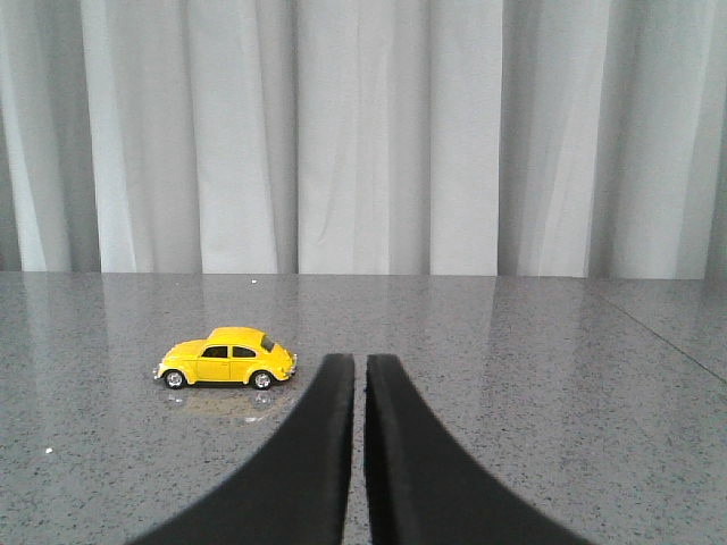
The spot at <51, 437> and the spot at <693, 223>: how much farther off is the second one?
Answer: About 15.5 in.
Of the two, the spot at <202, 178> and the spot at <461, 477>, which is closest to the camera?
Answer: The spot at <461, 477>.
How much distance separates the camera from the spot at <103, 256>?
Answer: About 29.7 in.
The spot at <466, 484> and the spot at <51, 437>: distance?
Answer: About 15.2 in.
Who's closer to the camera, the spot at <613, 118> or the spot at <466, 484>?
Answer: The spot at <466, 484>.
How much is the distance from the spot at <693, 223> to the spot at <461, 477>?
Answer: About 32.7 in.
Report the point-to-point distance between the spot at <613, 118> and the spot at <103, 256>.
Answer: About 27.8 in.
